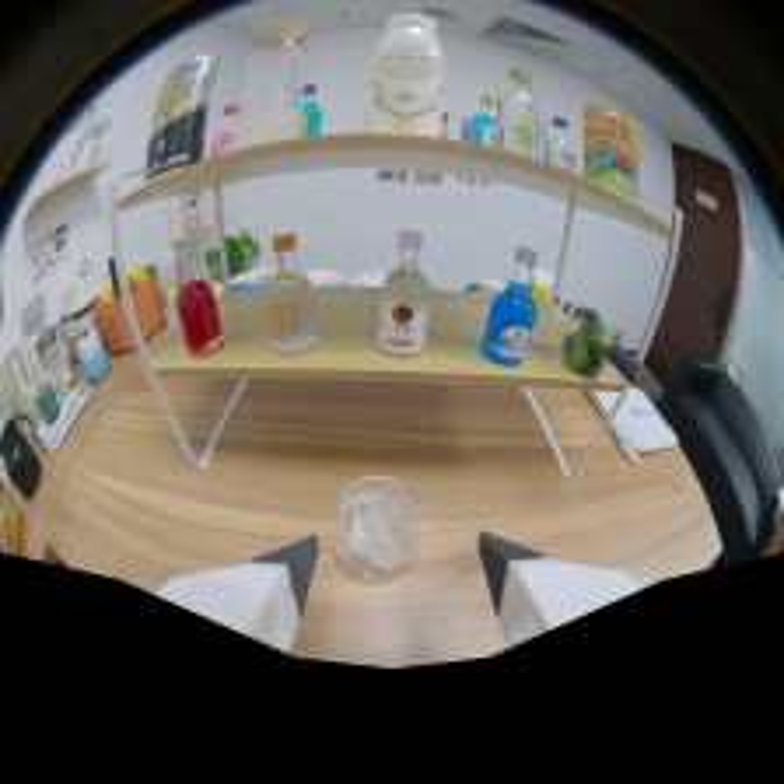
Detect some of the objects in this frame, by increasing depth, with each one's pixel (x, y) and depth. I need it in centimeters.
- clear liquor bottle: [292, 295]; 21.2 cm
- glass jar: [197, 309]; 21.4 cm
- clear liquor bottle: [404, 306]; 21.8 cm
- blue liquor bottle: [512, 320]; 22.2 cm
- clear glass with ice: [376, 519]; 24.5 cm
- wooden two-tier shelf: [348, 351]; 25.3 cm
- white notebook: [638, 421]; 41.0 cm
- green potted plant: [243, 250]; 117.1 cm

